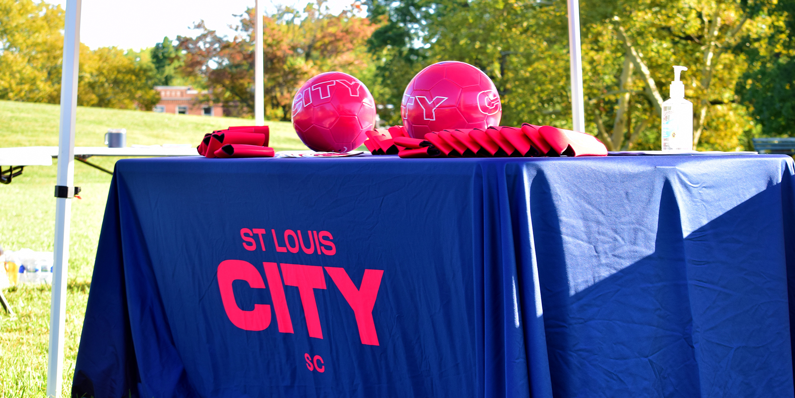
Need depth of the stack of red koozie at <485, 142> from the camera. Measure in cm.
147.1
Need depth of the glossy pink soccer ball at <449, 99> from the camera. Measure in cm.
179.5
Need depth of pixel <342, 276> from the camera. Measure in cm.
162.2
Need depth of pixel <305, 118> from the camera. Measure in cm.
203.2
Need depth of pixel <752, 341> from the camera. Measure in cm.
143.4
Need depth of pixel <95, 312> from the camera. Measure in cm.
192.7
